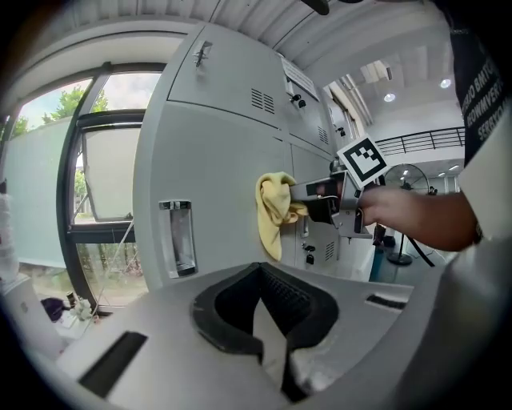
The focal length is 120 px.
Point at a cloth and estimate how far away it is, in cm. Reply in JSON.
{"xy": [276, 210], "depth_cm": 20.8}
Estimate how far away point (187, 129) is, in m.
0.161
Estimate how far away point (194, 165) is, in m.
0.167
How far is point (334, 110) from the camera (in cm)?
51.9
